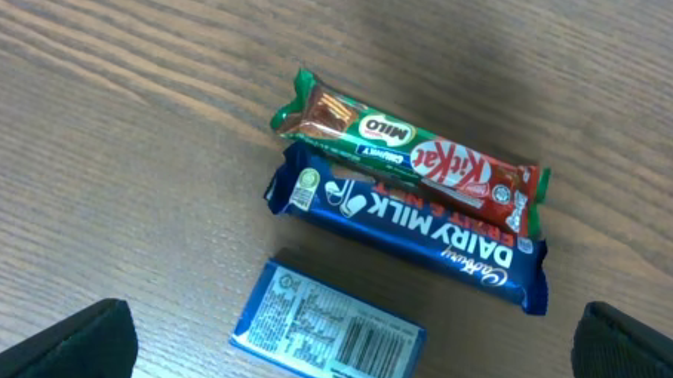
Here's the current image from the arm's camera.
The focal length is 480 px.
1. In standard image pixel coordinates, would the check x(the blue-wrapped chocolate bar @ (319, 191)) > x(the KitKat bar @ (492, 189)) pass?
No
2. Sideways bump of the KitKat bar @ (492, 189) with the gripper: trailing edge is right or left, camera view?
Left
3. To crop the barcode packet @ (315, 329) out of the photo while keeping the blue-wrapped chocolate bar @ (319, 191), which edge should you trim from: top or bottom?
Bottom
